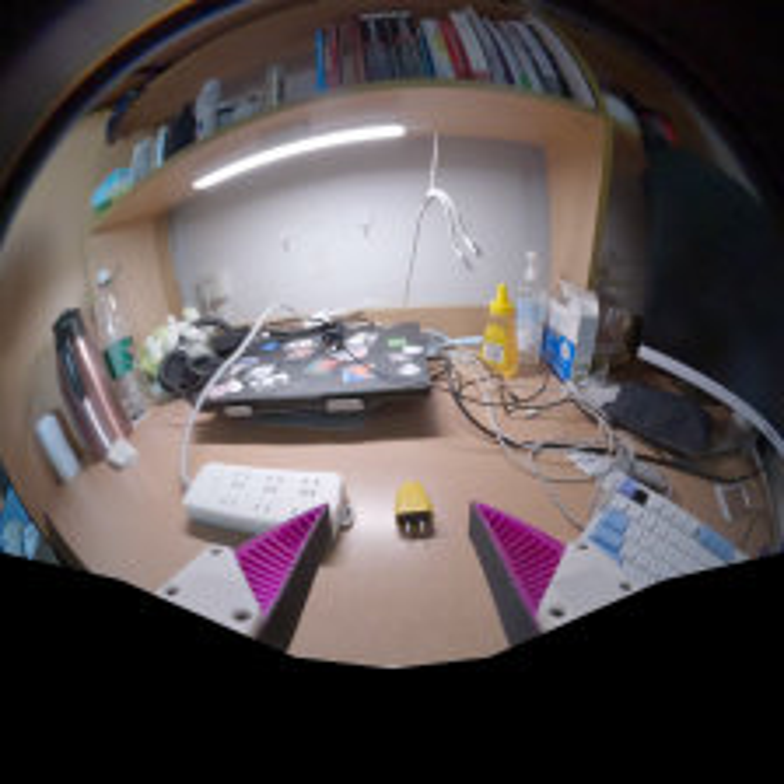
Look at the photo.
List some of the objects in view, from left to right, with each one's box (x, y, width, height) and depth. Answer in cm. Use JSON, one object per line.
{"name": "white power strip", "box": [182, 462, 168, 77], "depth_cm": 26.5}
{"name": "black laptop with stickers", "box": [203, 322, 227, 94], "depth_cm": 42.5}
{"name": "yellow plug adapter", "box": [396, 483, 38, 53], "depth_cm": 25.4}
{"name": "yellow bottle", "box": [483, 284, 35, 94], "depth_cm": 46.3}
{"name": "clear plastic bottle", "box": [518, 252, 28, 112], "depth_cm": 47.8}
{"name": "blue and white box", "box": [542, 280, 56, 102], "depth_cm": 43.6}

